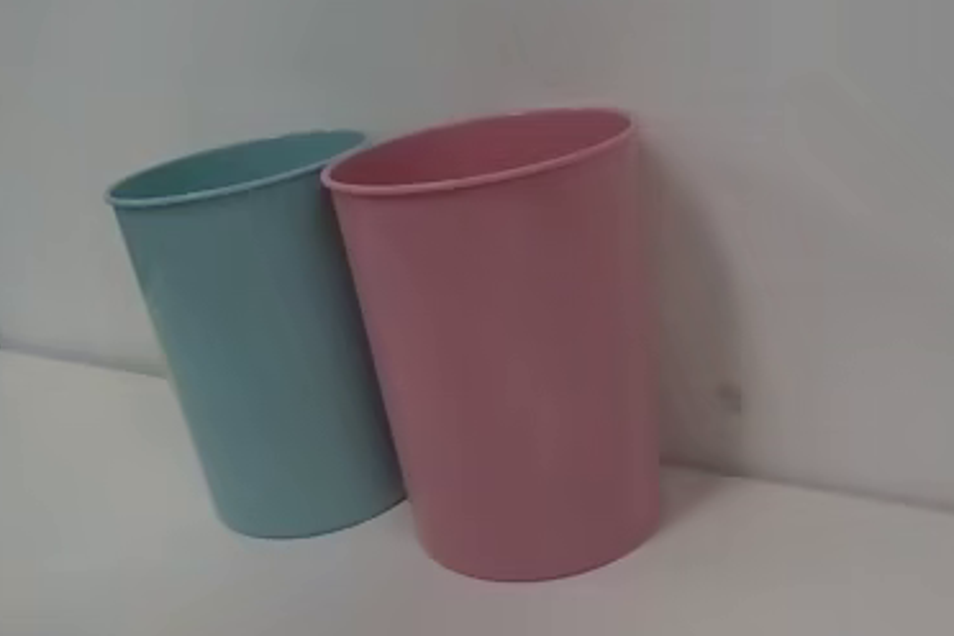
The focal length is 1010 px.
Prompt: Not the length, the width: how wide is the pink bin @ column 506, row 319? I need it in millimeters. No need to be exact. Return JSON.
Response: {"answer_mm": 148}

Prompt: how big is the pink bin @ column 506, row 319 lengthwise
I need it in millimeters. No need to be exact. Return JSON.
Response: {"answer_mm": 264}

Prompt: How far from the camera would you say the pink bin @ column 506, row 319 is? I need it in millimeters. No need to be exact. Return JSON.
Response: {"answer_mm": 489}

